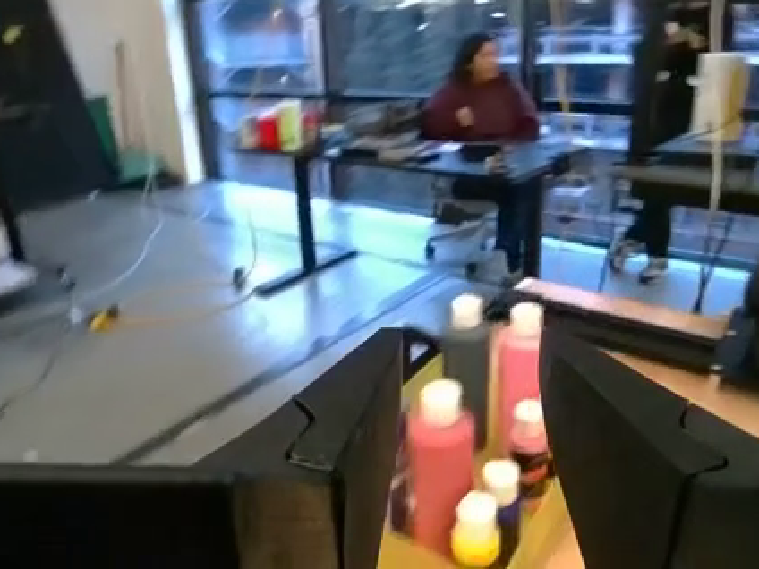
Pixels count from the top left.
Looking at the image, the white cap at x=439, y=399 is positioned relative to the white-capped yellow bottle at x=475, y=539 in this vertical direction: up.
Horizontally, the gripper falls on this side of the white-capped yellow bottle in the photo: left
